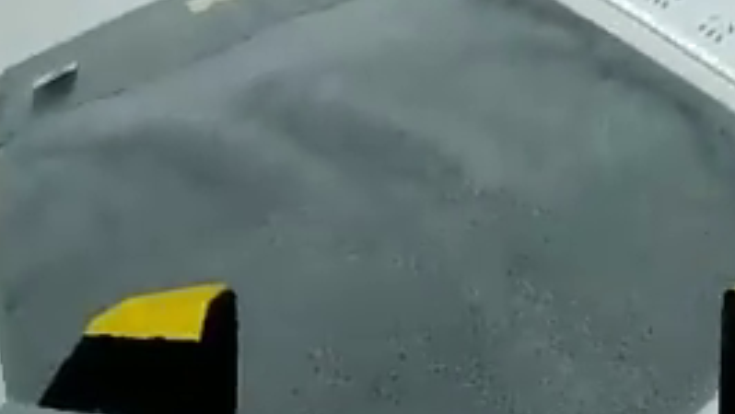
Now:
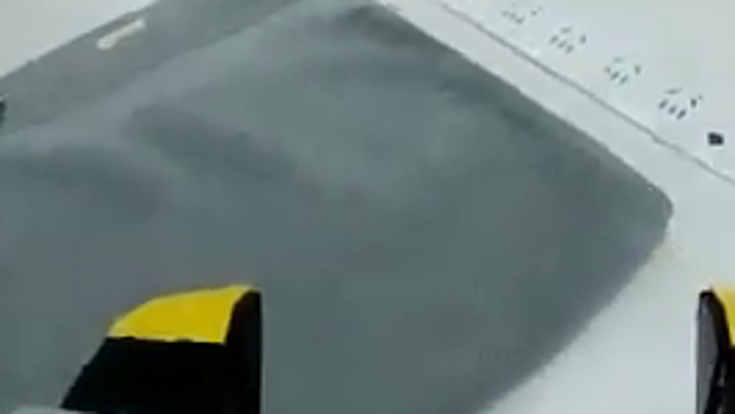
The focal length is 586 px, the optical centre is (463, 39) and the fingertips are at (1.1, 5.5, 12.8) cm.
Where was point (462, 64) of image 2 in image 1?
[619, 47]
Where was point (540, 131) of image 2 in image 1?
[708, 123]
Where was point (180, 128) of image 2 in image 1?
[291, 104]
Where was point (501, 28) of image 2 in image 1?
[646, 12]
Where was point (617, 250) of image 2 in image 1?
out of view
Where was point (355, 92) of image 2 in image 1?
[498, 71]
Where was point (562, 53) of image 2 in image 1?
[712, 42]
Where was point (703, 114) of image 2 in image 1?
out of view
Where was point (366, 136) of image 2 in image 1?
[516, 120]
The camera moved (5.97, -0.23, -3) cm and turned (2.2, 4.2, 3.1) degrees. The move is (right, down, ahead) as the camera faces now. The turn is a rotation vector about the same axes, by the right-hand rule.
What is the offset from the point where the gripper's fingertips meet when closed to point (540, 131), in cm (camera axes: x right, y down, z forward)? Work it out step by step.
In image 1: (708, 123)
Lens distortion: too large to triangulate
Depth ≈ 31.0 cm
Right of the camera = (x - centre x) · depth / focal length = (540 - 463) · 31.0 / 586 = 4.1 cm
Down from the camera = (y - centre y) · depth / focal length = (131 - 39) · 31.0 / 586 = 4.9 cm
Offset = (right, down, depth) - fingertips = (4.1, 4.9, 31.0) - (1.1, 5.5, 12.8) = (3.0, -0.6, 18.2) cm
Between the fingers? no
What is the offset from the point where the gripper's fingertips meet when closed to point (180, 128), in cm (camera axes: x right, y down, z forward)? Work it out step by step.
In image 1: (291, 104)
Lens distortion: too large to triangulate
Depth ≈ 31.1 cm
Right of the camera ≈ -16.5 cm
Down from the camera ≈ 5.2 cm
Offset = (right, down, depth) - fingertips = (-16.5, 5.2, 31.1) - (1.1, 5.5, 12.8) = (-17.6, -0.3, 18.3) cm
Between the fingers? no
